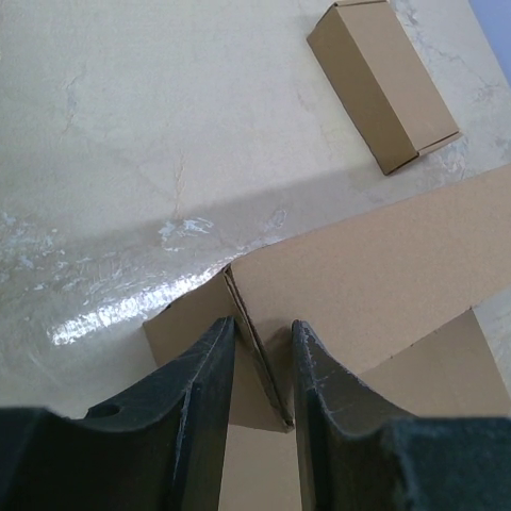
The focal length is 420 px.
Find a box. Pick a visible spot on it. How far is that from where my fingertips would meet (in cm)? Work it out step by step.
Where the fingertips would meet: at (261, 327), depth ~ 14.8 cm
Box: at (361, 47), depth ~ 42.4 cm
Forward = object depth - fingertip depth = 42.4 - 14.8 = 27.6 cm
Right of the fingertips ~ 8.7 cm
Down from the fingertips ~ -24.2 cm
Straight-line distance = sqrt(forward**2 + right**2 + down**2) = sqrt(27.6**2 + 8.7**2 + (-24.2)**2) = 37.7 cm
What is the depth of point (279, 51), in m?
0.44
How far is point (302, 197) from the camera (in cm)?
40.1
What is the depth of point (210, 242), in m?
0.34
